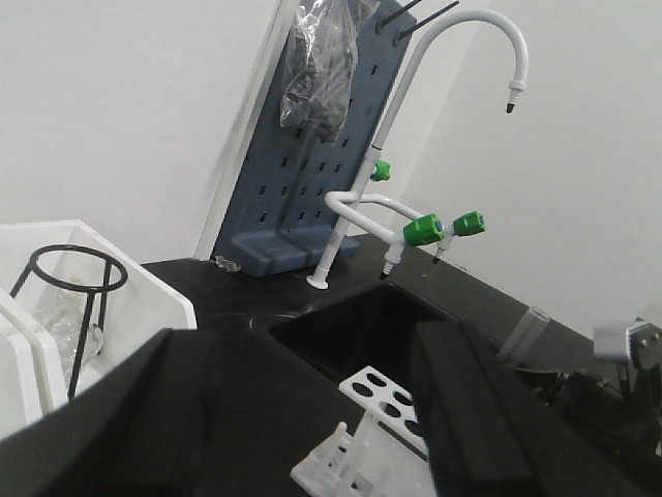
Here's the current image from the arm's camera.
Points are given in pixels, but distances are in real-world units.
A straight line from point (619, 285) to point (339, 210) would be 0.89 meters long.
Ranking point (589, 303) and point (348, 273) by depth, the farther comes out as point (589, 303).
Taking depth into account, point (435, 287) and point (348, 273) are 0.27 meters apart.
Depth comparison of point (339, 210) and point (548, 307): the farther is point (548, 307).
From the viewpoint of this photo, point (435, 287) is 1.26 meters away.
